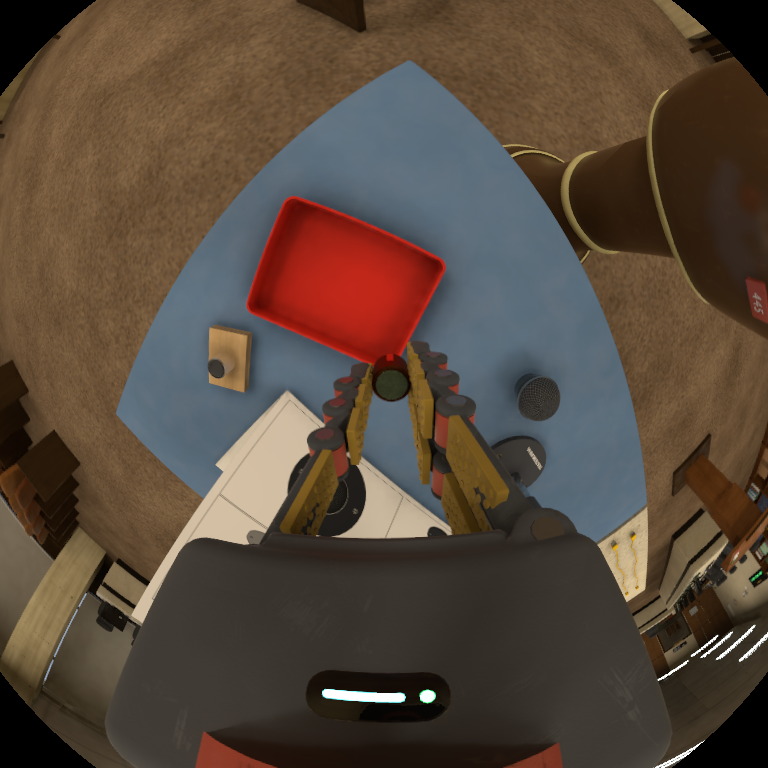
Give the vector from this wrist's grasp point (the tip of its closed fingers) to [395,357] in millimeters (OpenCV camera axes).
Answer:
(4, -19, 14)

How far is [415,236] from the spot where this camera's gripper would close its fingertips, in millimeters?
170

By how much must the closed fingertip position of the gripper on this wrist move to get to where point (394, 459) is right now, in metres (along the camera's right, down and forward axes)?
(0.010, 0.095, 0.195)

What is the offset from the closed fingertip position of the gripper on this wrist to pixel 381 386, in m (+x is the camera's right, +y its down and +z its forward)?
(-0.005, -0.001, 0.004)

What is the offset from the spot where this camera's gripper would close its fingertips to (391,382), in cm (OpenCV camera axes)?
(0.1, -0.3, 0.3)

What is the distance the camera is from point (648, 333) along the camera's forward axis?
106.5 cm

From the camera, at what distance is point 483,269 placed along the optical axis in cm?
26.5

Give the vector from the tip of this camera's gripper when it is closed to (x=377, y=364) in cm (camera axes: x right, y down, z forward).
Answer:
(-0.8, -1.5, 1.2)

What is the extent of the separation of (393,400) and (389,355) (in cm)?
2.9

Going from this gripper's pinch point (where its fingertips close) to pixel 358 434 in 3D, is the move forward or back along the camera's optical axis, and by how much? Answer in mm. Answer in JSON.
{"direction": "back", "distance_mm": 52}

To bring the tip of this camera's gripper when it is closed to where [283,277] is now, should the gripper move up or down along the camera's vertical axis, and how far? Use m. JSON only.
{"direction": "up", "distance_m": 0.110}

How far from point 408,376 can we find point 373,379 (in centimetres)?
2.1

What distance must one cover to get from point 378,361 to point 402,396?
2.8 cm

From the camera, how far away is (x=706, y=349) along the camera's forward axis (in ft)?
3.52

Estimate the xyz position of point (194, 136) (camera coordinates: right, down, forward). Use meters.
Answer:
(-0.813, -1.062, 0.719)

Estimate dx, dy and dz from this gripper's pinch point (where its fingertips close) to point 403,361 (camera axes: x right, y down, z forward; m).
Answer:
(0.009, -0.017, 0.015)

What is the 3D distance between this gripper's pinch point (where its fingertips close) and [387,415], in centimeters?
17.1

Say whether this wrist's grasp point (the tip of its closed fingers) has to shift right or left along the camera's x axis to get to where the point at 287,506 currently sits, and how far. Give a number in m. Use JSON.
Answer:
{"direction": "left", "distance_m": 0.032}

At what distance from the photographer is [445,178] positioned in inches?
8.95

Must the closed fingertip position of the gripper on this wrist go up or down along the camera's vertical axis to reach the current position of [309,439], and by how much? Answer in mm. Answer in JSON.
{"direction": "down", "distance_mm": 19}
